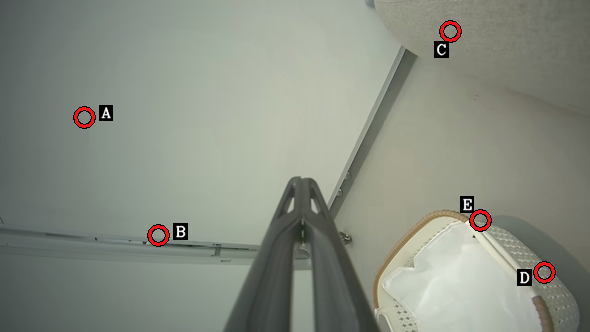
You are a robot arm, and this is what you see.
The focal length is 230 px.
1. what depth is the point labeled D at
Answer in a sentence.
I'd estimate 0.287 m.
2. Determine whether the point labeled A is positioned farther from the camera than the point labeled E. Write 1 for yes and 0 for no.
1
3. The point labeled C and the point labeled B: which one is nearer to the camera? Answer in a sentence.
The point labeled C is closer to the camera.
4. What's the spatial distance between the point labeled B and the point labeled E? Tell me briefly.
Estimated: 1.029 m.
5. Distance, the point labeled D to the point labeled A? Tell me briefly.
Roughly 1.014 m in a straight line.
